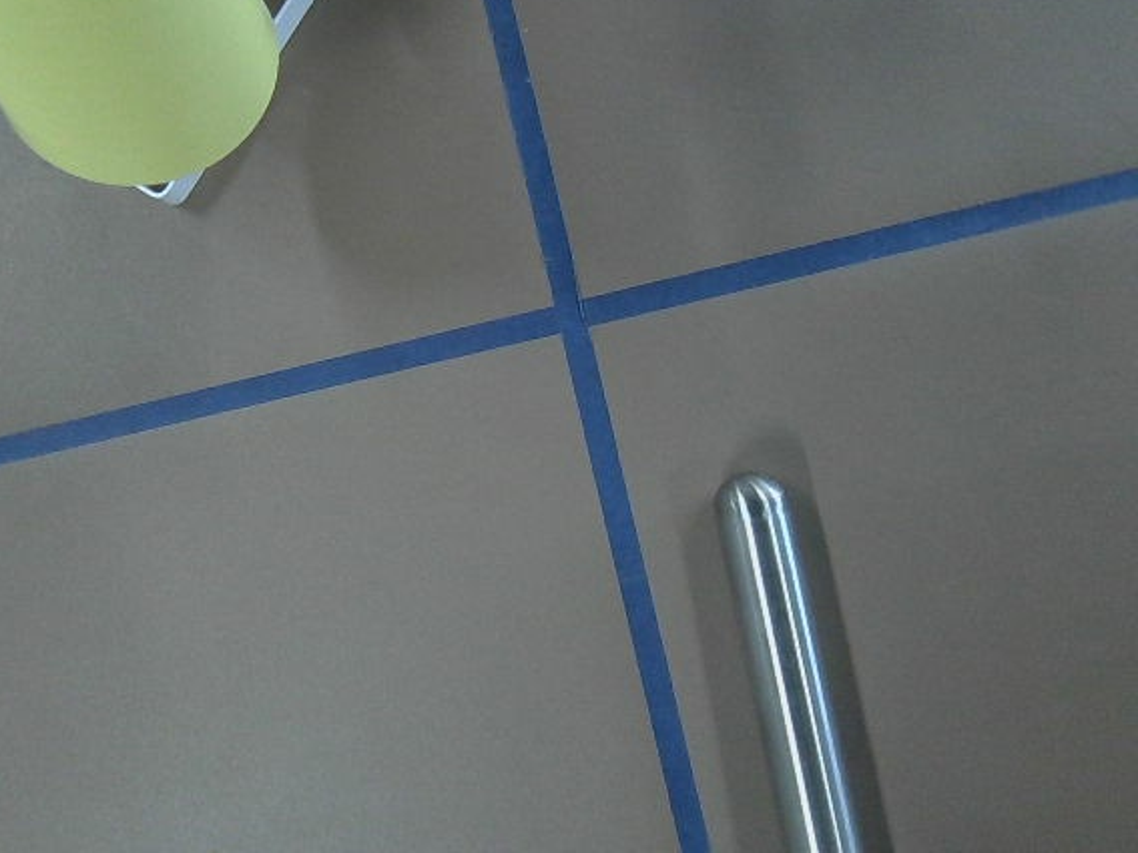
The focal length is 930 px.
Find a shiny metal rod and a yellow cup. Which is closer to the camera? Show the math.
Shiny metal rod: pixel (761, 536), depth ≈ 31.0 cm
Yellow cup: pixel (105, 9), depth ≈ 19.0 cm
Compare the depths: 19.0 < 31.0
Closer: yellow cup
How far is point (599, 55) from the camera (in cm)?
32.1
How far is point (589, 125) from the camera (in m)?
0.321
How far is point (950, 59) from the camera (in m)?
0.309
